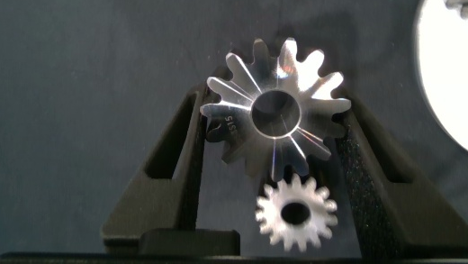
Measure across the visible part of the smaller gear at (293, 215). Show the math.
Actual size: about 4.1 cm
Endpoints: (260, 228), (332, 201)
Size in pixels = sqrt((332 - 260)^2 + (228 - 201)^2) = 77 px
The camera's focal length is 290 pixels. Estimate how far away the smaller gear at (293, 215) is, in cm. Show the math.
Distance = focal length * actual size / size in pixels = 290 * 4.1 / 77 = 15.4 cm
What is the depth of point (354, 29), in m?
0.154
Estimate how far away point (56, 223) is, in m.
0.203
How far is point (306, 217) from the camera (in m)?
0.153
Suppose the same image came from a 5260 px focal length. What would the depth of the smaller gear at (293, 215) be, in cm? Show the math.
Distance = focal length * actual size / size in pixels = 5260 * 4.1 / 77 = 280.1 cm
